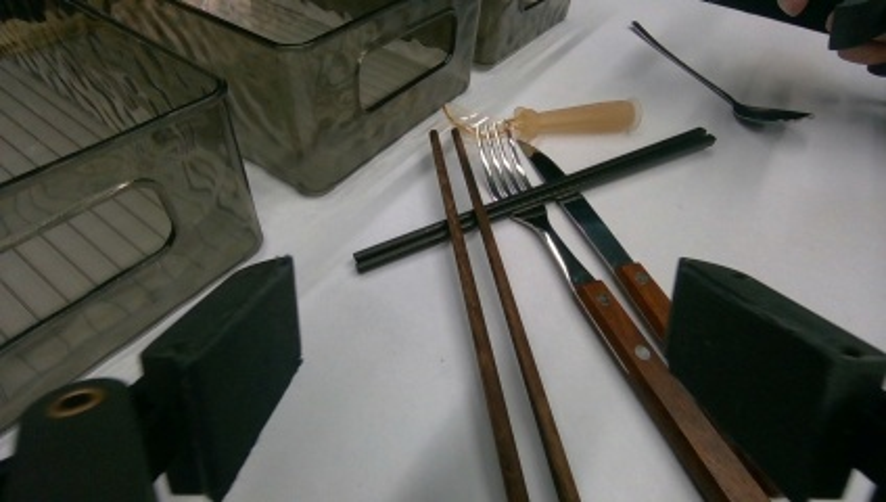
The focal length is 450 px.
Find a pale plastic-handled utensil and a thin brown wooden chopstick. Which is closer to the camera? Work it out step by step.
Pale plastic-handled utensil: pixel (600, 118), depth ~ 27.7 cm
Thin brown wooden chopstick: pixel (558, 463), depth ~ 14.5 cm
Compare the depths: 14.5 < 27.7
Closer: thin brown wooden chopstick
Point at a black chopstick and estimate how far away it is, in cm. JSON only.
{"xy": [692, 141], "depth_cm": 27.8}
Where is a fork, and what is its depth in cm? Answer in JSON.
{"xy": [715, 475], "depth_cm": 14.3}
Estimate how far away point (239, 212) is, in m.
0.178
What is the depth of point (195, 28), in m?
0.190
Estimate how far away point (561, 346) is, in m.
0.182
